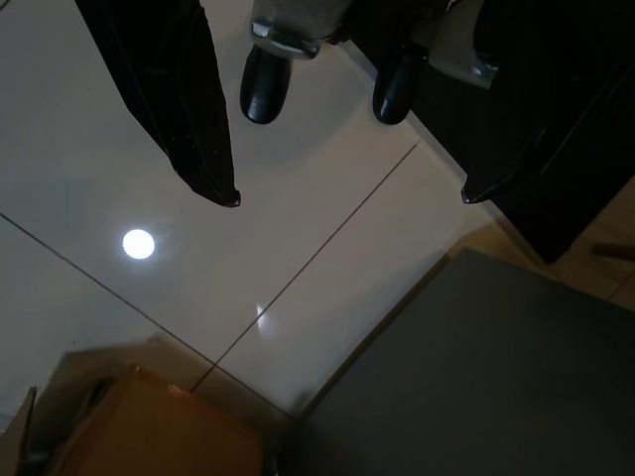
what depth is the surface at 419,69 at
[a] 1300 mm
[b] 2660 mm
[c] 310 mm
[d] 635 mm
d
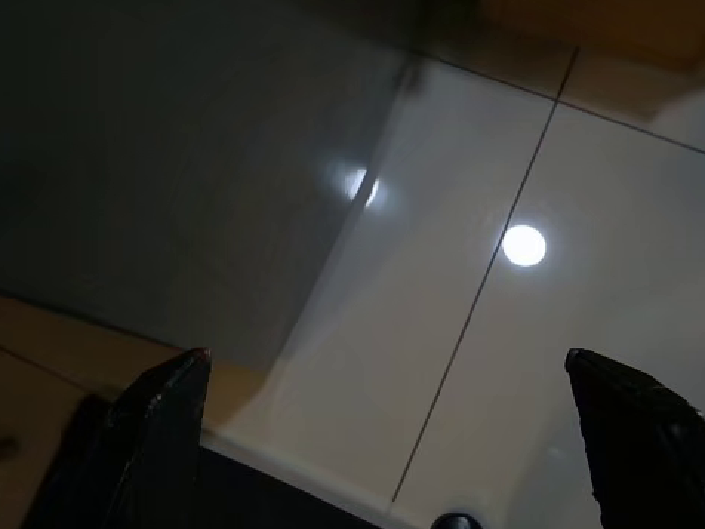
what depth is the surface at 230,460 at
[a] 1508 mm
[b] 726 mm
b
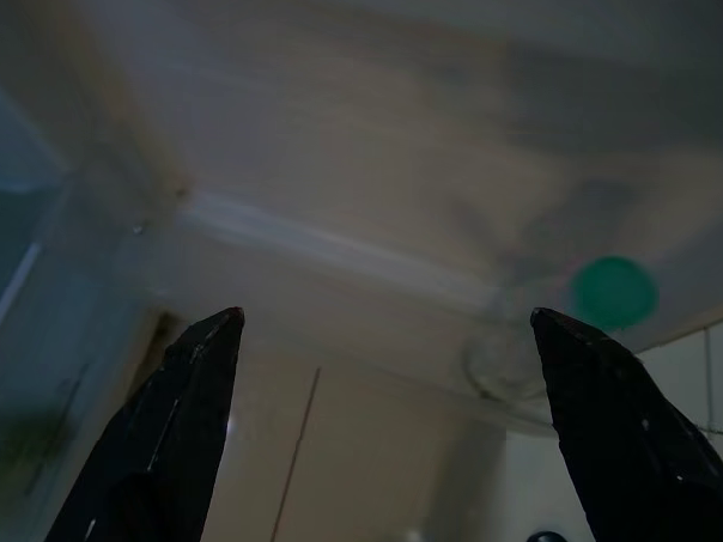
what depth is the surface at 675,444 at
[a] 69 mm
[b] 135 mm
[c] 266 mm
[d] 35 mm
a
